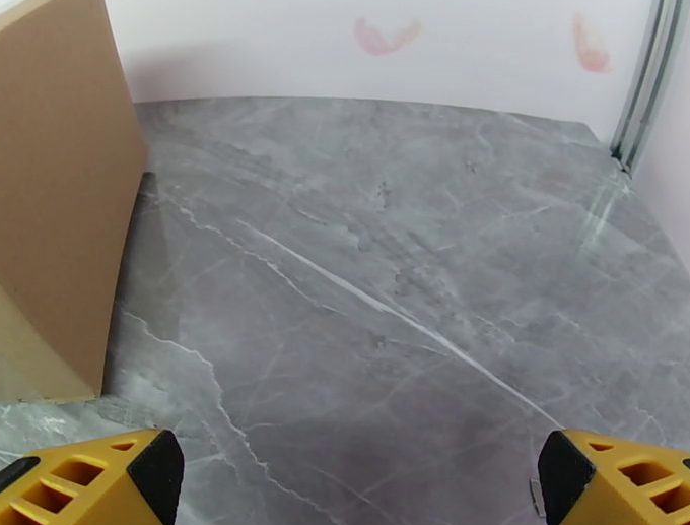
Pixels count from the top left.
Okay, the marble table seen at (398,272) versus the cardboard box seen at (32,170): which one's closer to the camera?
The cardboard box.
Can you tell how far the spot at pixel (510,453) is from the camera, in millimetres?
179 mm.
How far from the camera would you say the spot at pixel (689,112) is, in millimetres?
309 mm.
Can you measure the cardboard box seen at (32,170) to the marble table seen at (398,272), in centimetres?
21.0 cm.
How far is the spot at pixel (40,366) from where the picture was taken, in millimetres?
152 mm.
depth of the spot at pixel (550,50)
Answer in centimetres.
37.3 cm.
